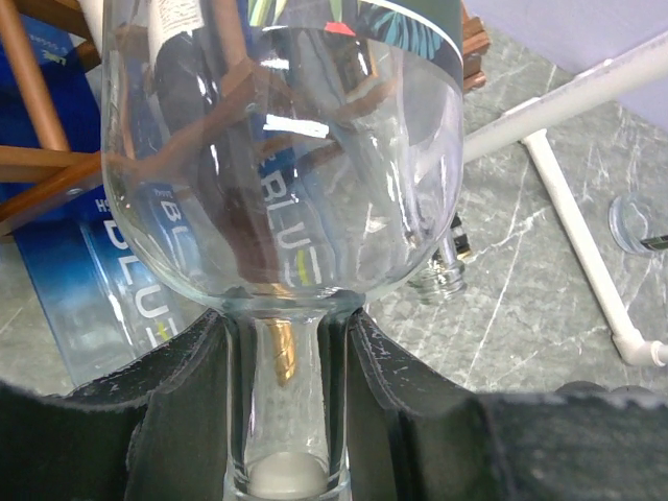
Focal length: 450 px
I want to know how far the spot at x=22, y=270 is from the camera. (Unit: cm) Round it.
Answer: I'd estimate 33 cm.
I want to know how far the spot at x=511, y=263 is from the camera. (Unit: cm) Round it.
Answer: I'd estimate 58 cm.
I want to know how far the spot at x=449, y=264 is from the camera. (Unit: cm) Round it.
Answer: I'd estimate 25 cm.
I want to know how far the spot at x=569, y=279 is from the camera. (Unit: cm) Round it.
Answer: I'd estimate 63 cm.
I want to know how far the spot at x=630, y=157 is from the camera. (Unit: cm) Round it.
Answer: I'd estimate 76 cm.
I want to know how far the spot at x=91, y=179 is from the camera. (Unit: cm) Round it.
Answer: I'd estimate 22 cm.
